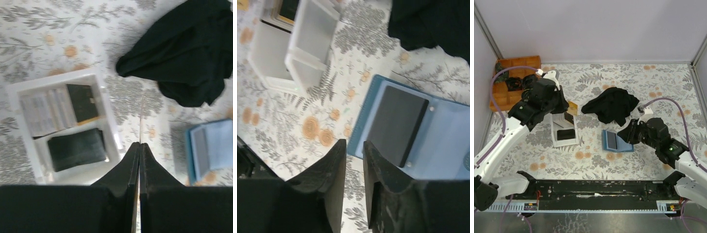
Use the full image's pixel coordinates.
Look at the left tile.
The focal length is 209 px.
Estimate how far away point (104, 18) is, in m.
0.368
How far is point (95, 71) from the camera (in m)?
0.285
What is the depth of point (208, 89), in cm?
34.3
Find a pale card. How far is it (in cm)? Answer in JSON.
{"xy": [141, 116], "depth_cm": 39.2}
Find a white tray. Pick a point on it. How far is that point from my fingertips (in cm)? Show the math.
Where the fingertips would meet: pixel (140, 144), depth ~ 14.9 cm
White tray: pixel (14, 91), depth ~ 25.4 cm
Forward = object depth - fingertip depth = 25.4 - 14.9 = 10.5 cm
Right of the fingertips ~ -15.6 cm
Down from the fingertips ~ -5.1 cm
Distance = sqrt(forward**2 + right**2 + down**2) = sqrt(10.5**2 + (-15.6)**2 + (-5.1)**2) = 19.5 cm
